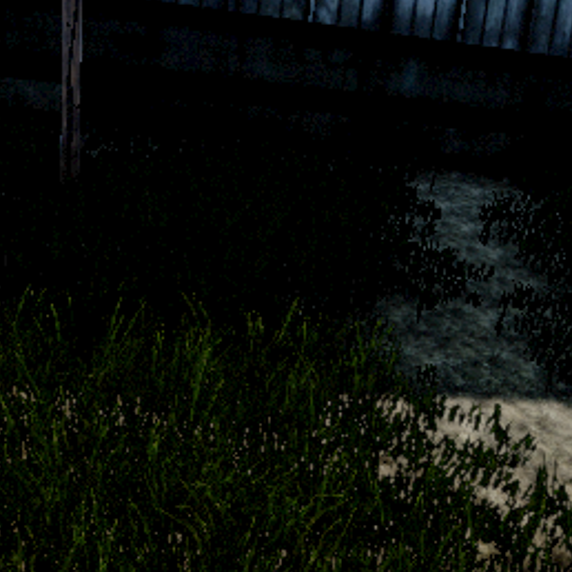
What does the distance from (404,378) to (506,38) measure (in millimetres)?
10061

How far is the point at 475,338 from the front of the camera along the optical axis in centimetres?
721

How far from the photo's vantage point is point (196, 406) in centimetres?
512

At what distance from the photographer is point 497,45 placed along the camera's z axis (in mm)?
13893

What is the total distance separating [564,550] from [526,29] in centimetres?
1184

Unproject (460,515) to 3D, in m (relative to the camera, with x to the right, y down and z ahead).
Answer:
(1.11, 1.48, 4.52)

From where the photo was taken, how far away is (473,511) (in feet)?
14.8

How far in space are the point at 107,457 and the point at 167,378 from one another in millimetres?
1038

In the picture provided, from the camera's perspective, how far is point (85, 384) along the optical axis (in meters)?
5.15

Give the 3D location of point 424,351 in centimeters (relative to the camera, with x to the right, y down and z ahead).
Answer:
(132, 64, 679)

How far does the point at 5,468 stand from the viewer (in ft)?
13.2

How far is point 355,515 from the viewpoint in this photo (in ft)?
13.4

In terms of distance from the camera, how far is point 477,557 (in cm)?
440

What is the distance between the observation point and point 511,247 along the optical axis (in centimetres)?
1001

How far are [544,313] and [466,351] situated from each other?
1638 millimetres

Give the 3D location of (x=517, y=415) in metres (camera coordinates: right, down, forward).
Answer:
(1.95, 1.10, 5.98)
